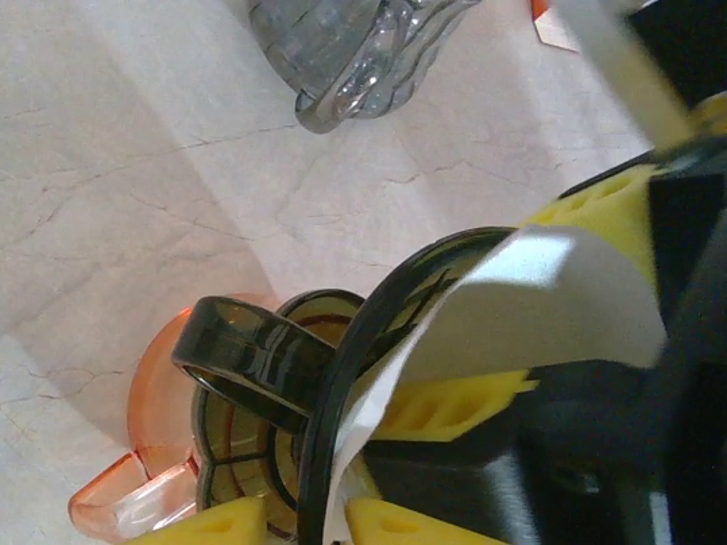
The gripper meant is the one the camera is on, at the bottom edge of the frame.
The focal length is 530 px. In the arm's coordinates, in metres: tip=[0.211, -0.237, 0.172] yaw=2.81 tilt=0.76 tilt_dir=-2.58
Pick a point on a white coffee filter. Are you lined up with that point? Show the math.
White coffee filter: pixel (513, 298)
Where the gripper would land if it went straight down: (307, 525)
Gap right in the picture ≈ 0.046 m
Gap up in the picture ≈ 0.042 m
Picture right, in the arm's axes = (cos(yaw), sin(yaw)) = (cos(2.81), sin(2.81)) = (-0.946, 0.326)
Picture up, in the arm's axes = (-sin(yaw), cos(yaw)) = (-0.326, -0.946)
Move = gap right × picture right + gap up × picture up = 0.046 × (-0.946, 0.326) + 0.042 × (-0.326, -0.946) = (-0.057, -0.025) m
Target = tip + move = (0.211, -0.237) + (-0.057, -0.025) = (0.154, -0.262) m
Length of the move = √((-0.057)² + (-0.025)²) = 0.062 m
Lined up (within 0.02 m)? 0.062 ≥ 0.02, so no
